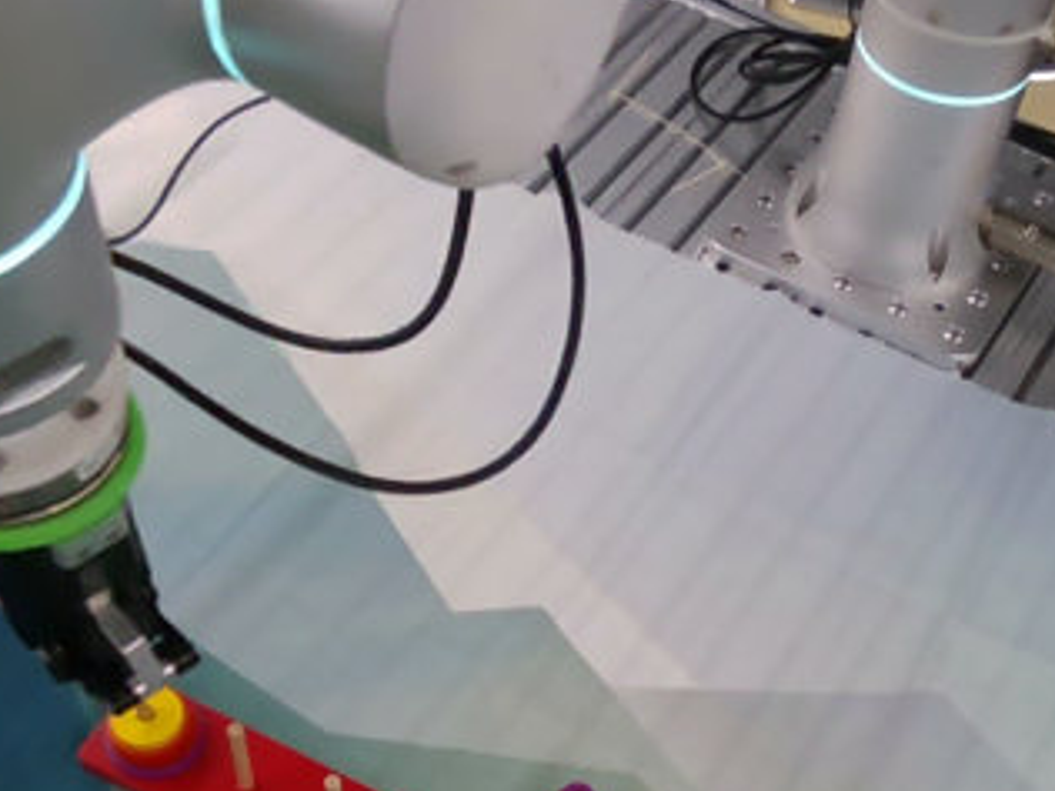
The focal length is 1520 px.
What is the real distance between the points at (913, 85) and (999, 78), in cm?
5.7
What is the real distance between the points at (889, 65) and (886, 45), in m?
0.013
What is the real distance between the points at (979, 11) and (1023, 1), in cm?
2.8
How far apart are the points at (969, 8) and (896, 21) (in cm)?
5.4
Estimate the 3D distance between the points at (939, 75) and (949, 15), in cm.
4.5
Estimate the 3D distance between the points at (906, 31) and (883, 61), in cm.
3.4
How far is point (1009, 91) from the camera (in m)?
1.026
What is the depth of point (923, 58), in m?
0.999
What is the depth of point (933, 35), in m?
0.984
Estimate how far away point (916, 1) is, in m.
0.975
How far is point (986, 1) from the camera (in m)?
0.957
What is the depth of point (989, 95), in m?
1.019
